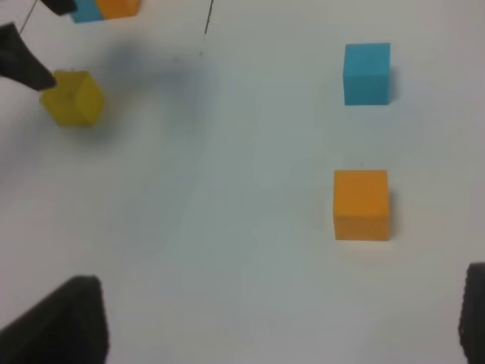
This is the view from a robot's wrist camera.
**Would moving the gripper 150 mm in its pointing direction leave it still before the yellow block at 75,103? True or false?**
True.

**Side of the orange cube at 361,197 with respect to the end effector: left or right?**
Hmm, right.

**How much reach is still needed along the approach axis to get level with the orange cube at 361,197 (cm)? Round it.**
23 cm forward.

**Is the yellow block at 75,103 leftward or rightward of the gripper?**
The yellow block at 75,103? left.

